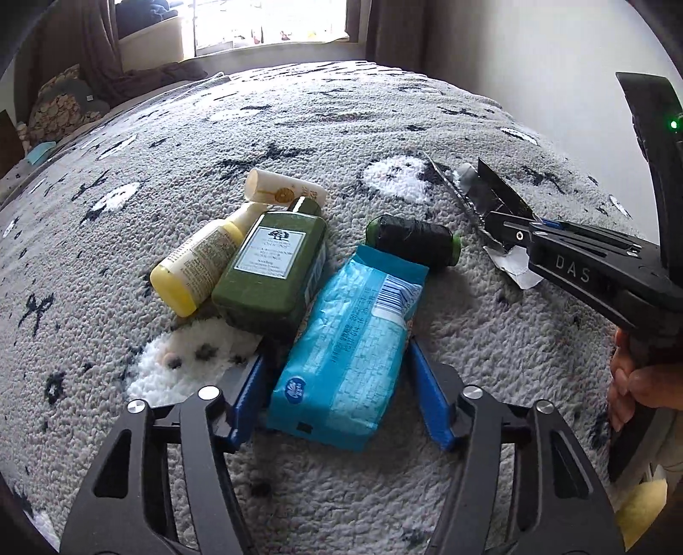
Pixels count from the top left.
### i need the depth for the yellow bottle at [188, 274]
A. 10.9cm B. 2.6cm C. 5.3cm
A

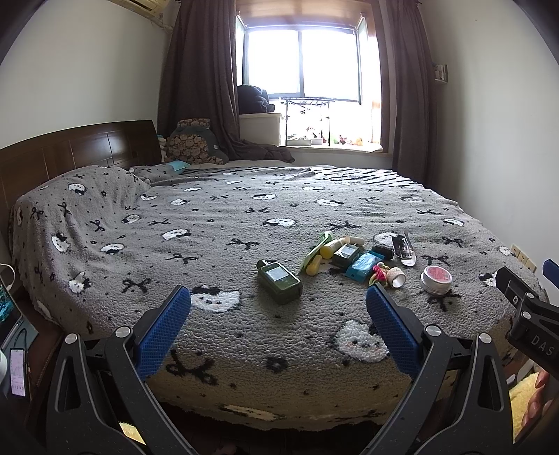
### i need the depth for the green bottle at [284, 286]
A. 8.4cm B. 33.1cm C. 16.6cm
B

